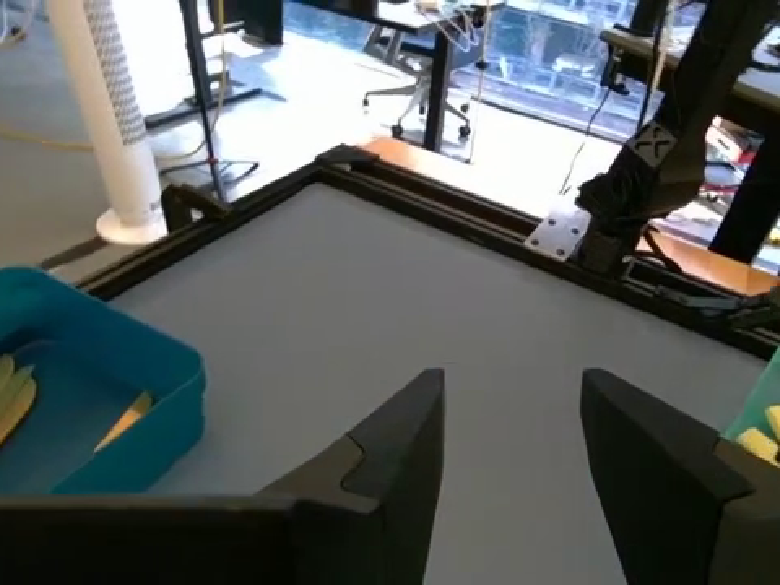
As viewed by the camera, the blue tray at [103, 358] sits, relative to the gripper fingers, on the left.
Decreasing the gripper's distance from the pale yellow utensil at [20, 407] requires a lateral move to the left.
